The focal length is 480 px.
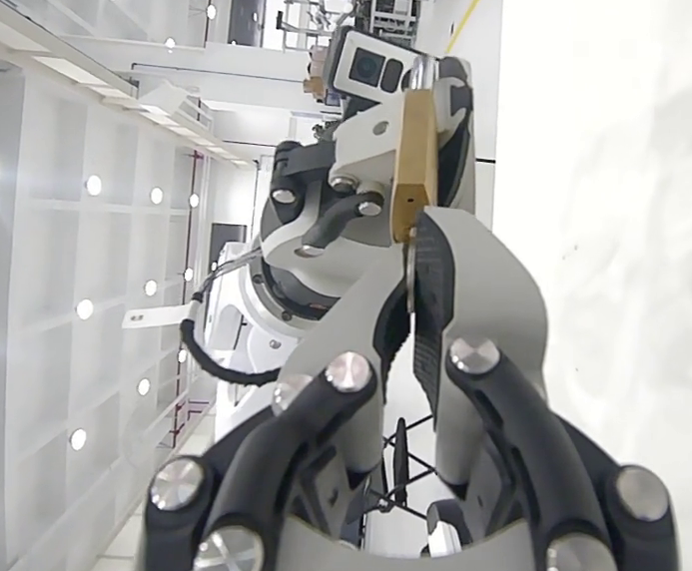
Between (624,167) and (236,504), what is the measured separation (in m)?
0.338

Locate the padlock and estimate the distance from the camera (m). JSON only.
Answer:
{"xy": [415, 168], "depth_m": 0.118}

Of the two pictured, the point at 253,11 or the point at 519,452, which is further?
the point at 253,11

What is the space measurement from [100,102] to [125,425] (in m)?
3.392

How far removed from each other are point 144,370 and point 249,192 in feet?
8.165

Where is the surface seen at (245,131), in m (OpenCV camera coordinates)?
(-1.267, -1.996, 6.193)

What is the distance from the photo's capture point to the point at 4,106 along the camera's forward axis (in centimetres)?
364.0

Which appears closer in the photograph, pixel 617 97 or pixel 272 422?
pixel 272 422

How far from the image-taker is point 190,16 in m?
5.624

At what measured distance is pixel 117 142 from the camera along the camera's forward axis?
5.055 meters

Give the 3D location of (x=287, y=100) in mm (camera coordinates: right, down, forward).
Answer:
(-605, -1993, 5094)

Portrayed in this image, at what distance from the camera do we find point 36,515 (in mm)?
4221

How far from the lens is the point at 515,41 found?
52.4 centimetres

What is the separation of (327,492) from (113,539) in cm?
608.4

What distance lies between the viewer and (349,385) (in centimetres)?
8.5

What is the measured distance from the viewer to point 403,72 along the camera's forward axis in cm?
24.1

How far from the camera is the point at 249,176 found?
6274mm

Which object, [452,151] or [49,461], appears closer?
[452,151]
